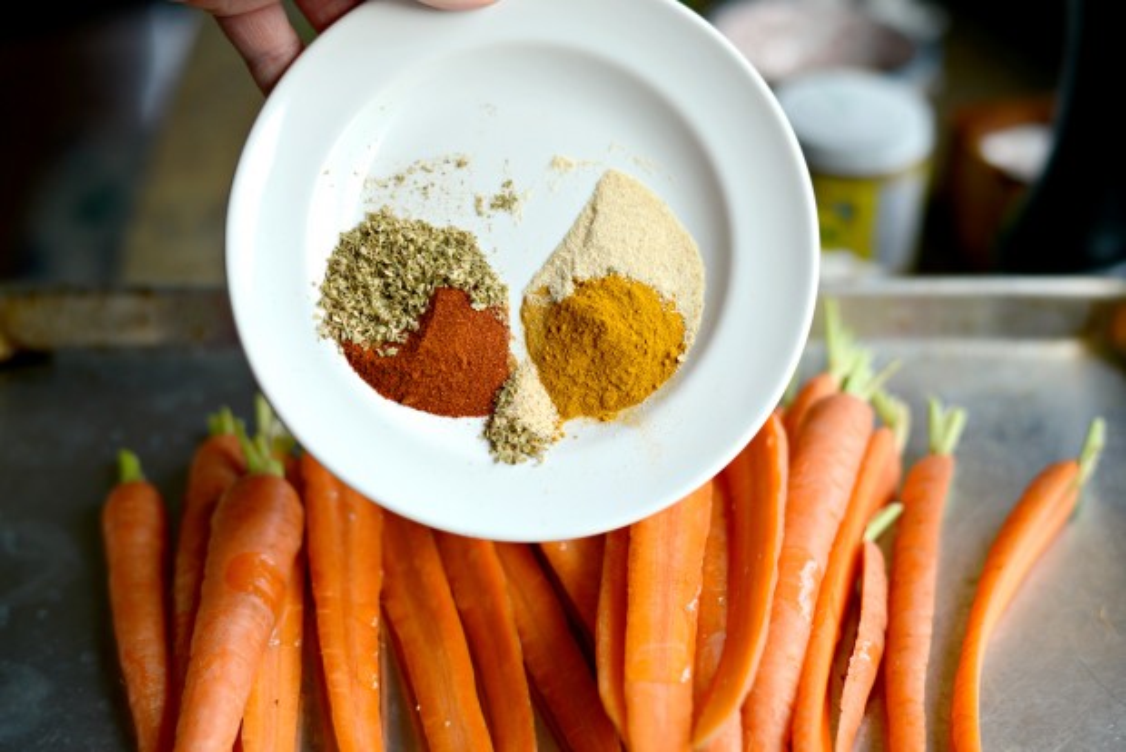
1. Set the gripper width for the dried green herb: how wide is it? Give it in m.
0.055
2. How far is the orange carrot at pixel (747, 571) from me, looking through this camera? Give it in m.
0.589
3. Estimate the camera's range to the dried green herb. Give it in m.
0.557
